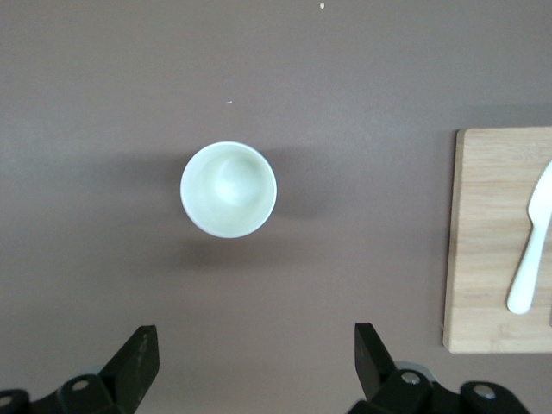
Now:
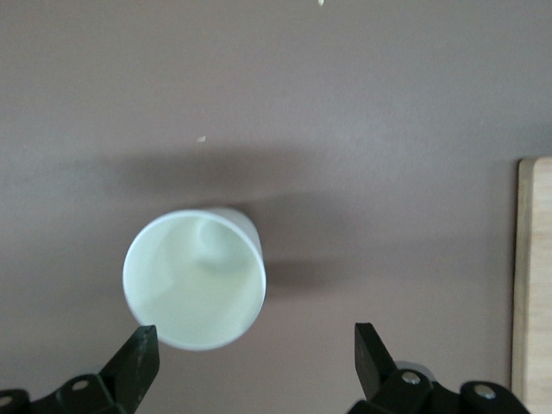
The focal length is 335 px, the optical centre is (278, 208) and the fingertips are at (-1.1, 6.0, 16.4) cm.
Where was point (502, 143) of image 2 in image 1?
[446, 117]
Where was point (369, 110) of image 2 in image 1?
[352, 88]
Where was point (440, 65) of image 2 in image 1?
[405, 58]
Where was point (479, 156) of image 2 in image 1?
[430, 126]
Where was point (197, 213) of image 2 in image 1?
[234, 144]
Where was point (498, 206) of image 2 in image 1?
[441, 162]
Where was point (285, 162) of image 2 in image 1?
[290, 123]
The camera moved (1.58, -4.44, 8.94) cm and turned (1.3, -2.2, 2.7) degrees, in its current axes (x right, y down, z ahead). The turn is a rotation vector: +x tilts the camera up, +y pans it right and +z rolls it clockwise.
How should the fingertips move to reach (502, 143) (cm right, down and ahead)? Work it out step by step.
In image 1: (446, 117)
Lens distortion: small
Without the rotation = (446, 117) rotated by (-1.3, 2.2, -2.7) degrees = (457, 115)
Parallax in x = 457 - 502 = -45 px
Pixels from centre = 457 - 278 = 179 px
Depth = (focal length * move right - pixels from centre * move ahead) / parallax = (335 * 1.58 - 179 * 8.94) / (-45) = (529.3 - 1600.26) / (-45) = -1070.96 / (-45) = 23.8 cm
Right of the camera ~ 16.1 cm
Down from the camera ~ -4.7 cm
Offset = (right, down, depth) - fingertips = (16.1, -4.7, 23.8) - (-1.1, 6.0, 16.4) = (17.2, -10.7, 7.4) cm
Between the fingers? no
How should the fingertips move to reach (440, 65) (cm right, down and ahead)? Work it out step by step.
In image 1: (405, 58)
Lens distortion: small
Without the rotation = (405, 58) rotated by (-1.3, 2.2, -2.7) degrees = (411, 59)
Parallax in x = 411 - 440 = -29 px
Pixels from centre = 411 - 278 = 133 px
Depth = (focal length * move right - pixels from centre * move ahead) / parallax = (335 * 1.58 - 133 * 8.94) / (-29) = (529.3 - 1189.02) / (-29) = -659.72 / (-29) = 22.7 cm
Right of the camera ~ 11.2 cm
Down from the camera ~ -9.8 cm
Offset = (right, down, depth) - fingertips = (11.2, -9.8, 22.7) - (-1.1, 6.0, 16.4) = (12.3, -15.8, 6.3) cm
Between the fingers? no
